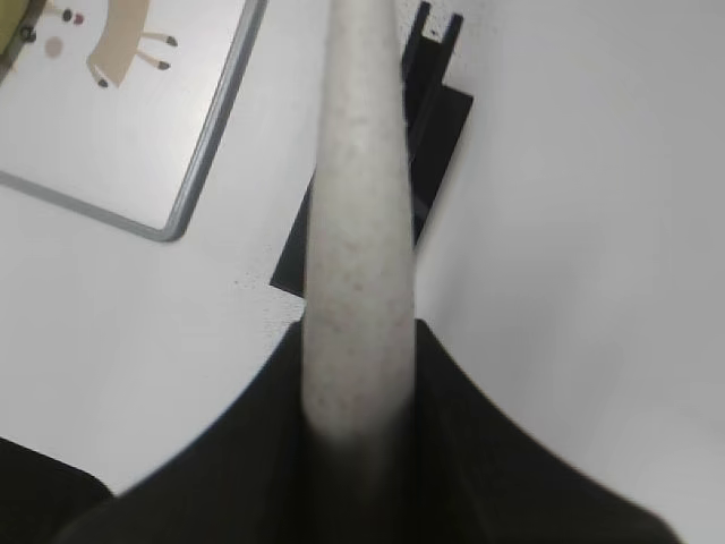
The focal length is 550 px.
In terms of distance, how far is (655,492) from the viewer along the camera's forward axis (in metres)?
0.378

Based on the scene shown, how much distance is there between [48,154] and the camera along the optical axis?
0.350 metres

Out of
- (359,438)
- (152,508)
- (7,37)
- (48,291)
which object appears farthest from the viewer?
(48,291)

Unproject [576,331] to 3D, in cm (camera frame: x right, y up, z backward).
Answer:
(13.9, -5.3, -36.7)

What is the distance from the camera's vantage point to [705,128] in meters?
0.354

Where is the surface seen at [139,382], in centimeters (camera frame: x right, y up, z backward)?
(-14.8, -8.6, -36.7)

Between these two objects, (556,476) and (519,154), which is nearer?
(556,476)

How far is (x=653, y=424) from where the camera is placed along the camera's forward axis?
373 millimetres

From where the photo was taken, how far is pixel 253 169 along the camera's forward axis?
357mm

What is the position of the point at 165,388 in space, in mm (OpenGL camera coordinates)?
(-131, -90, -367)

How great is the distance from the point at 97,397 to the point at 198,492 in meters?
0.348

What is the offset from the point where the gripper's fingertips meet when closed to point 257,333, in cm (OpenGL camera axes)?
(-6.9, -2.9, -24.4)

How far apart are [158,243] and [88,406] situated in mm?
117

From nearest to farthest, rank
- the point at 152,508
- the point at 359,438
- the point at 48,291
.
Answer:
the point at 152,508, the point at 359,438, the point at 48,291

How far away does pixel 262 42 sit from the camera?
351 millimetres

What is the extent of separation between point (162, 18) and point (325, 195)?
31.2 centimetres

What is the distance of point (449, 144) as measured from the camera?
35.2 centimetres

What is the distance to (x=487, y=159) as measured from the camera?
356mm

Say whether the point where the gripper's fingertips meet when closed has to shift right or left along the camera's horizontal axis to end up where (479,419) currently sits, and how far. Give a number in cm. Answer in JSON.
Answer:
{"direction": "right", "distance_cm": 1.8}

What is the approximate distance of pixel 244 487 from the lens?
0.064 metres

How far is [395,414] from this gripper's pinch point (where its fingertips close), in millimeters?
35

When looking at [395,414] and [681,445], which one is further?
[681,445]

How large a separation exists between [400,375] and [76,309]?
336 mm

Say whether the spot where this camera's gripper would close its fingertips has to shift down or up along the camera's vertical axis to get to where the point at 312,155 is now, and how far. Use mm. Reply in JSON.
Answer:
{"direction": "up", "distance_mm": 87}

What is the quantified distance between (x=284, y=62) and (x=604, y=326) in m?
0.267

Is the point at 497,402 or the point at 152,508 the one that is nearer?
the point at 152,508

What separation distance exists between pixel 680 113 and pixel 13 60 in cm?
41.6
